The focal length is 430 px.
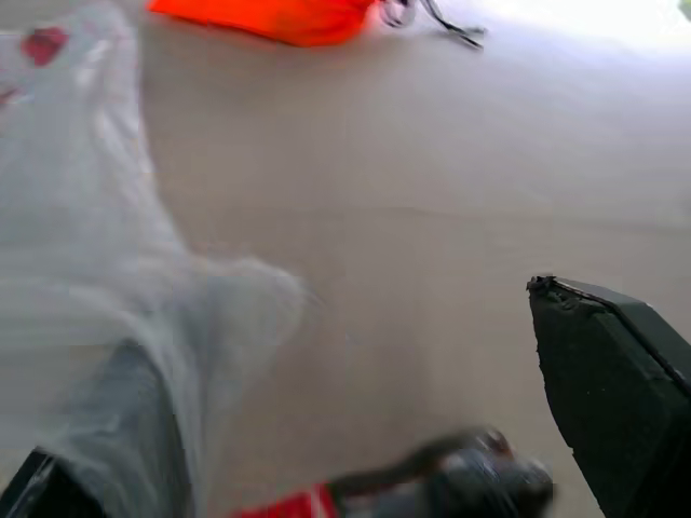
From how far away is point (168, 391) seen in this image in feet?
0.231

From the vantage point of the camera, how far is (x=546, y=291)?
0.296ft

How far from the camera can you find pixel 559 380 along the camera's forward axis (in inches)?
3.29

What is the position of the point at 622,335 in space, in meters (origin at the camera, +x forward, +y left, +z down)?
(0.069, -0.046, 0.013)

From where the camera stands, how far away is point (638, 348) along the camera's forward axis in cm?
6.7

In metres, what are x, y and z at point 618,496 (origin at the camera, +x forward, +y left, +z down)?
(0.066, -0.044, 0.037)

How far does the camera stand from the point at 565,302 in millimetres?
84

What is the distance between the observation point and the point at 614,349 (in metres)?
0.068

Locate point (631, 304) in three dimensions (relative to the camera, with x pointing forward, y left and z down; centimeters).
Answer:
(7.3, -5.1, 0.8)

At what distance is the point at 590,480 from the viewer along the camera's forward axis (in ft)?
0.243

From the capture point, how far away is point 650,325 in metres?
0.069

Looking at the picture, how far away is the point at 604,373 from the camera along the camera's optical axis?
0.070 meters
